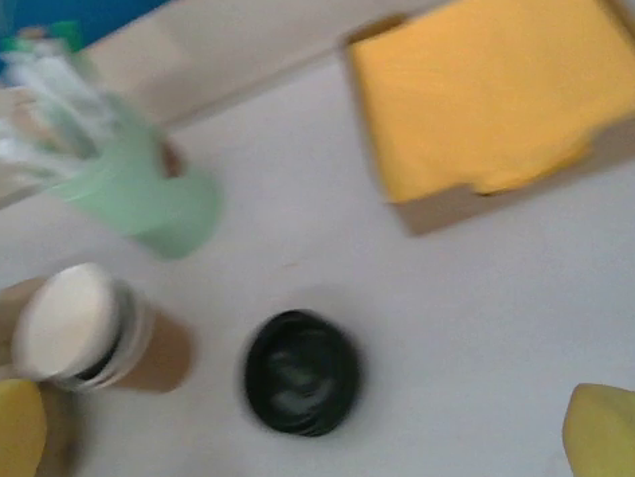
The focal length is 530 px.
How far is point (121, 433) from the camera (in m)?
0.491
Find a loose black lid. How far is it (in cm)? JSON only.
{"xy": [302, 371], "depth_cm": 39.6}
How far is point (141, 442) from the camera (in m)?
0.475
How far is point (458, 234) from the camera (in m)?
0.422
